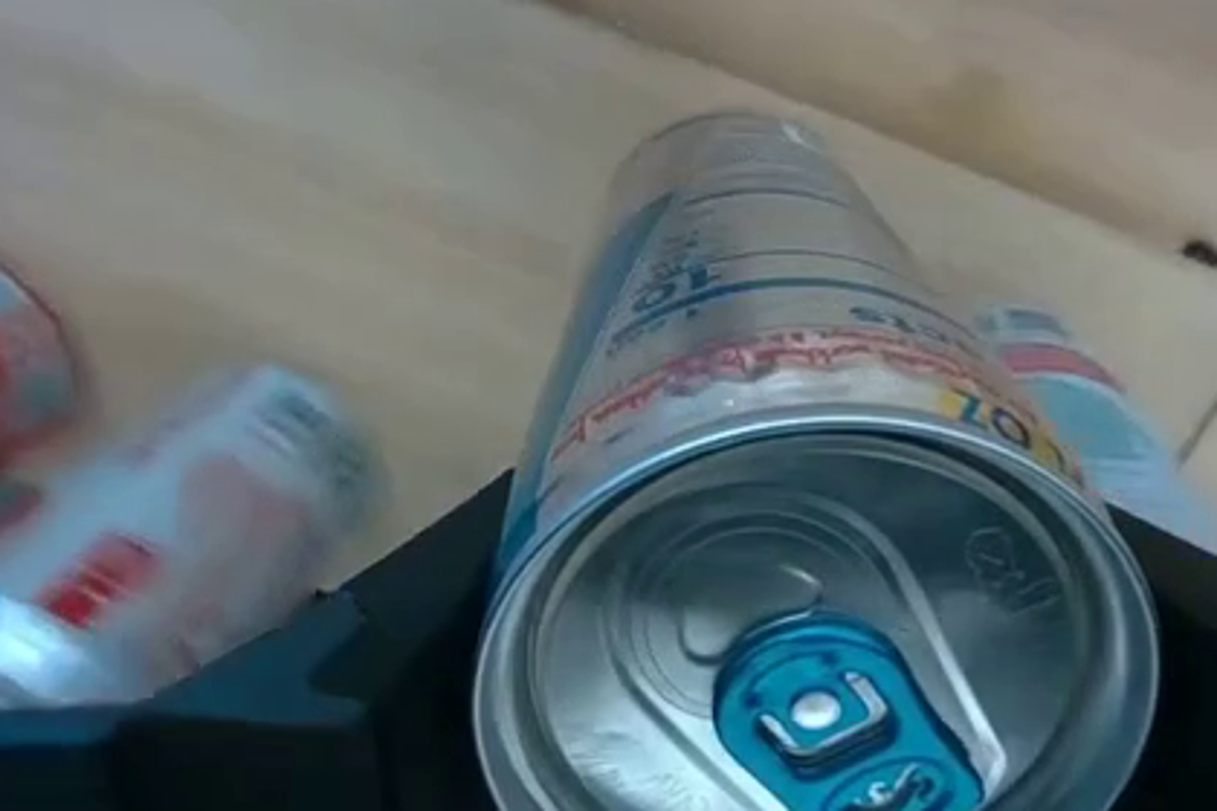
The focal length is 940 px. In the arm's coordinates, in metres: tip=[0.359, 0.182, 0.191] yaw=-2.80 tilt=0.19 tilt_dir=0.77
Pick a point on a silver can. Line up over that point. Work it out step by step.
Silver can: at (815, 661)
Spot straight below the gripper: (788, 523)
Offset right in the image ≈ 0.005 m
Offset up in the image ≈ 0.014 m, ignoring height (the point only appears below the landing spot because of the viewpoint)
Image right, in the arm's axes = (cos(yaw), sin(yaw)) = (cos(-2.80), sin(-2.80)) = (-0.942, -0.335)
Image up, in the arm's axes = (-sin(yaw), cos(yaw)) = (0.335, -0.942)
Move = offset right · image right + offset up · image up = 0.005 · (-0.942, -0.335) + 0.014 · (0.335, -0.942) = (0.000, -0.015) m
Target = tip + move = (0.359, 0.182) + (0.000, -0.015) = (0.359, 0.167) m
Length of the move = √(0.000² + (-0.015)²) = 0.015 m
Lined up already (within 0.02 m)? 0.015 < 0.02, so yes
